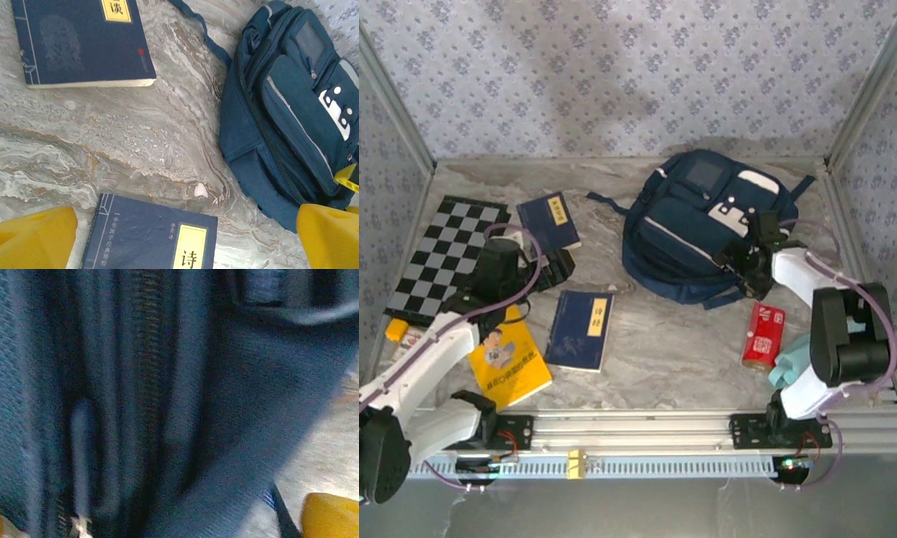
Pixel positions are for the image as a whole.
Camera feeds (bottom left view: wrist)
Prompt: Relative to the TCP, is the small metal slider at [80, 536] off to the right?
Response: no

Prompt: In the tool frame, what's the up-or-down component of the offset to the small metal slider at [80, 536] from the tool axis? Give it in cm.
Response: Moving 0.5 centimeters down aligns it.

